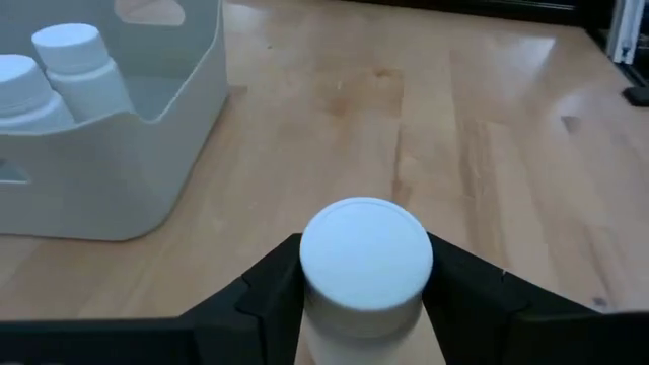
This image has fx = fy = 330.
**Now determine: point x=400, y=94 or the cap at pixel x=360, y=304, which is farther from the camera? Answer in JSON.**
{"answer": "point x=400, y=94"}

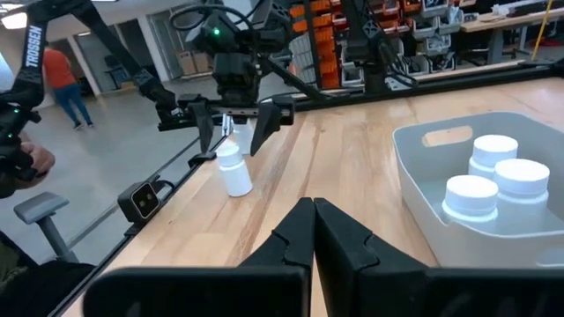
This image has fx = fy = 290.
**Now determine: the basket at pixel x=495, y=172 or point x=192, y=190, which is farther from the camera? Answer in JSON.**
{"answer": "point x=192, y=190"}

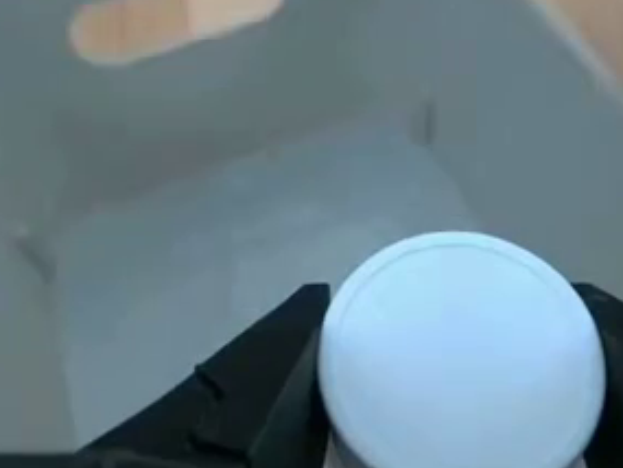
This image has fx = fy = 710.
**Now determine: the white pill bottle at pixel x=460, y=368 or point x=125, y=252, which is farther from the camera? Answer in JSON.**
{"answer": "point x=125, y=252"}

